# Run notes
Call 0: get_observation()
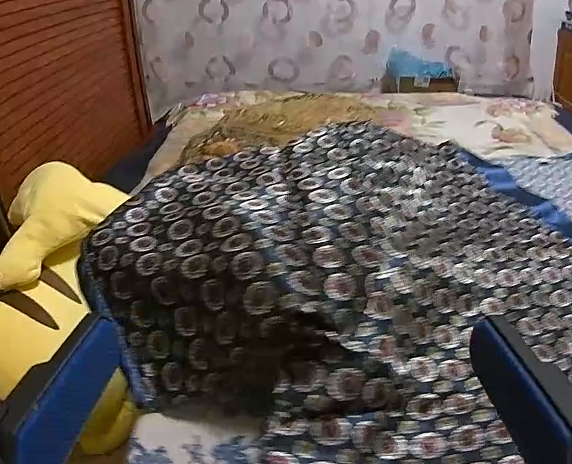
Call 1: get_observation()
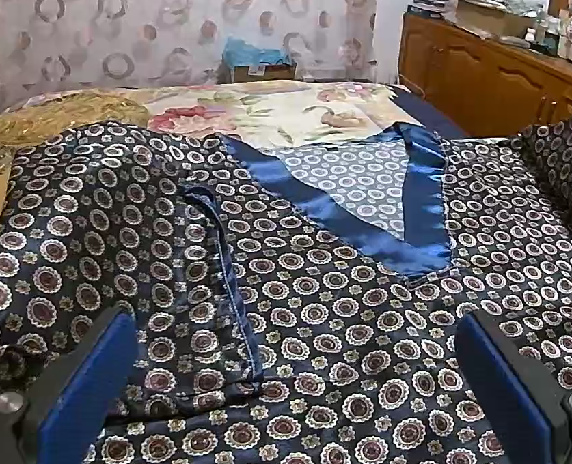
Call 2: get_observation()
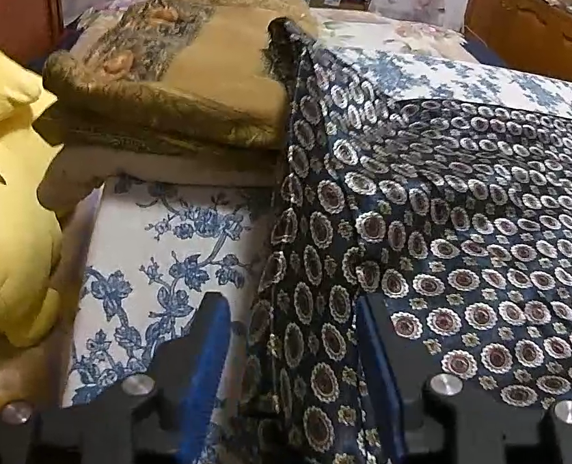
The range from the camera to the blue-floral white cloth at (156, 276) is 0.196 m.
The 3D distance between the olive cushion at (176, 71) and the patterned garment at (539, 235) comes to 0.251 m.
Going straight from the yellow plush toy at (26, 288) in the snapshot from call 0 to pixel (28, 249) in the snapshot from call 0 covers 0.045 m.
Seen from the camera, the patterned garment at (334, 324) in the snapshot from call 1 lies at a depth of 0.239 m.
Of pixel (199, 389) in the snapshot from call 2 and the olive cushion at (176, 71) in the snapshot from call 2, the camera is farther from the olive cushion at (176, 71) in the snapshot from call 2.
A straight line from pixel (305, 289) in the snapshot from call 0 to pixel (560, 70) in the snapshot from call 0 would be 2.446 m long.
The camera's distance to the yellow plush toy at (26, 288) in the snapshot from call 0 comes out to 0.393 m.
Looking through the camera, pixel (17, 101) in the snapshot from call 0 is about 0.616 m away.
